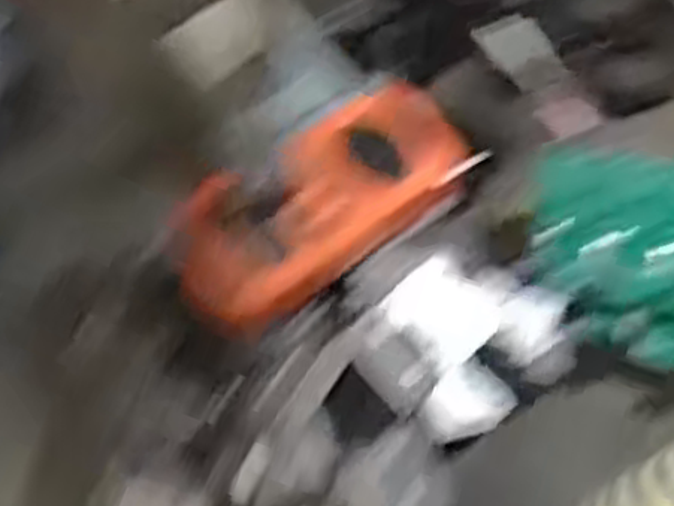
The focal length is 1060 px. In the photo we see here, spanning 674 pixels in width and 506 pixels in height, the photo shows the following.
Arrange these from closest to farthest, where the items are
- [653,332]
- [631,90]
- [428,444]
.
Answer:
[428,444] < [653,332] < [631,90]

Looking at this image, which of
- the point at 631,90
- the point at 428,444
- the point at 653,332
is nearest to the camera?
the point at 428,444

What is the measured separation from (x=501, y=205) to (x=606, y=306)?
0.263ft

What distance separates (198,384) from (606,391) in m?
0.20

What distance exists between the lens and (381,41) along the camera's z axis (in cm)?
59.8

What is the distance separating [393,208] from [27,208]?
0.20m

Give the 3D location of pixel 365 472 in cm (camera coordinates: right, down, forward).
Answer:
(1.2, 9.5, 46.5)

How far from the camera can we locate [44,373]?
1.714 feet

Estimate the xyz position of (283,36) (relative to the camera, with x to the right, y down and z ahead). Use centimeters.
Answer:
(-3.0, -12.1, 58.6)

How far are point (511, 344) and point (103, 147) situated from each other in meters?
0.24

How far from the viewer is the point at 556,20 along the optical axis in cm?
63.2

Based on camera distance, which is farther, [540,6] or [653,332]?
[540,6]

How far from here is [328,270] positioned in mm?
500

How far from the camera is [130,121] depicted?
57.1cm

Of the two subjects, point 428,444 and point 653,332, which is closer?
point 428,444

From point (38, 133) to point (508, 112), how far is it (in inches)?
10.37

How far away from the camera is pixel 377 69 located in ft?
1.95

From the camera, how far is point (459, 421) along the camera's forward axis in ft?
1.63

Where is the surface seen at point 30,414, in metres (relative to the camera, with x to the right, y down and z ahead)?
(-0.148, 0.078, 0.514)

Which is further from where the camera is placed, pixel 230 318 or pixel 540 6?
pixel 540 6

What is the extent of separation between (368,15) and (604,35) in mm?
148

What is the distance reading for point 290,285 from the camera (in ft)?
1.61

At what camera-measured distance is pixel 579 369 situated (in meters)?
0.53
